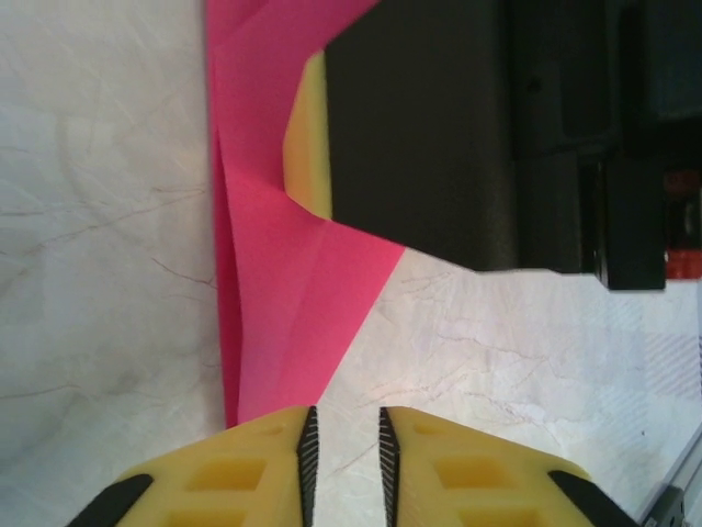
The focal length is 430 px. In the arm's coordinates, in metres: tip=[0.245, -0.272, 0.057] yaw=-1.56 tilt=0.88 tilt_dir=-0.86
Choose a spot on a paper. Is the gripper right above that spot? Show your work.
Paper: at (287, 300)
Where the gripper would land: (250, 396)
Gap right in the picture ~ 0.012 m
Gap up in the picture ~ 0.028 m
Picture right, in the arm's axes = (cos(yaw), sin(yaw)) = (cos(-1.56), sin(-1.56)) = (0.011, -1.000)
Picture up, in the arm's axes = (-sin(yaw), cos(yaw)) = (1.000, 0.011)
Move = gap right * picture right + gap up * picture up = 0.012 * (0.011, -1.000) + 0.028 * (1.000, 0.011) = (0.028, -0.012) m
Target = tip + move = (0.245, -0.272) + (0.028, -0.012) = (0.273, -0.284) m
Distance to move = sqrt(0.028**2 + (-0.012)**2) = 0.030 m
Lined up (within 0.02 m)? 0.030 >= 0.02, so no
